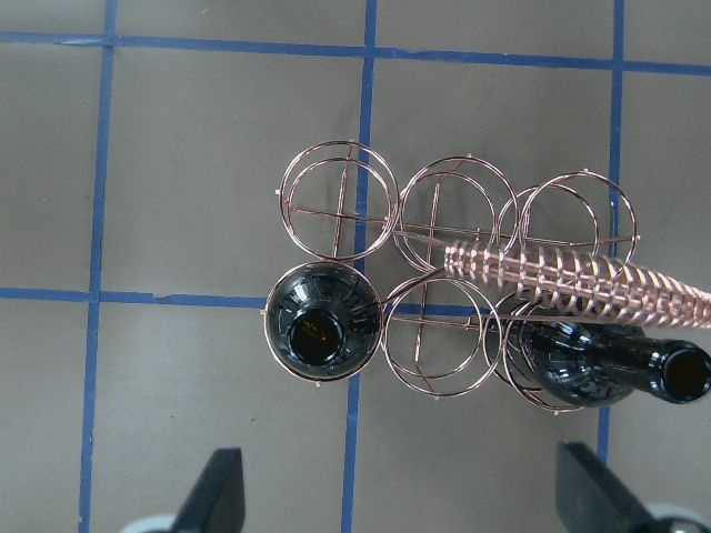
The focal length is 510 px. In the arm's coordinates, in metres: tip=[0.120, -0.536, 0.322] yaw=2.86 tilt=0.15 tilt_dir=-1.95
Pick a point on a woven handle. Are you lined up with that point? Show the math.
Woven handle: pixel (578, 283)
Where the gripper would land: (367, 347)
Gap right in the image ~ 0.058 m
Gap up in the image ~ 0.053 m
Image right, in the arm's axes = (cos(yaw), sin(yaw)) = (cos(2.86), sin(2.86)) = (-0.961, 0.278)
Image up, in the arm's axes = (-sin(yaw), cos(yaw)) = (-0.278, -0.961)
Move = gap right * image right + gap up * image up = 0.058 * (-0.961, 0.278) + 0.053 * (-0.278, -0.961) = (-0.070, -0.035) m
Goal = tip + move = (0.120, -0.536) + (-0.070, -0.035) = (0.050, -0.571) m
Distance to move = sqrt((-0.070)**2 + (-0.035)**2) = 0.078 m
Lined up (within 0.02 m)? 0.078 >= 0.02, so no
